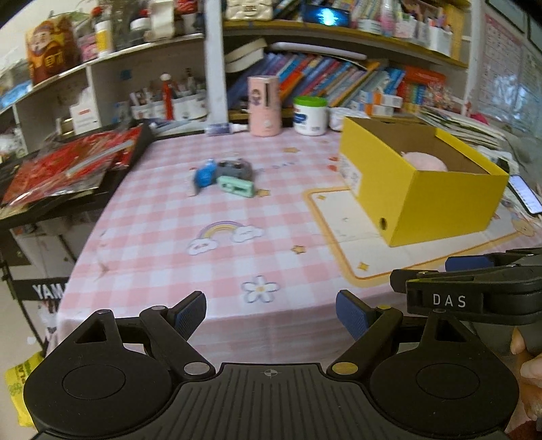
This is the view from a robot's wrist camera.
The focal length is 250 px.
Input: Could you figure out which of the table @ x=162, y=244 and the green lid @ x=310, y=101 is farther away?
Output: The green lid
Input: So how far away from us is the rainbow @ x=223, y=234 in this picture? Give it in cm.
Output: 35.2 cm
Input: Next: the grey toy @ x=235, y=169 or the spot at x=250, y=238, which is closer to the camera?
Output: The spot at x=250, y=238
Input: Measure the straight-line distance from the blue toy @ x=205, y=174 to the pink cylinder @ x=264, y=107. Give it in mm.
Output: 296 mm
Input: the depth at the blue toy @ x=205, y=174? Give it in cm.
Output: 43.8 cm
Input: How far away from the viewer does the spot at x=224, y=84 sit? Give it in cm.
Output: 61.7 cm
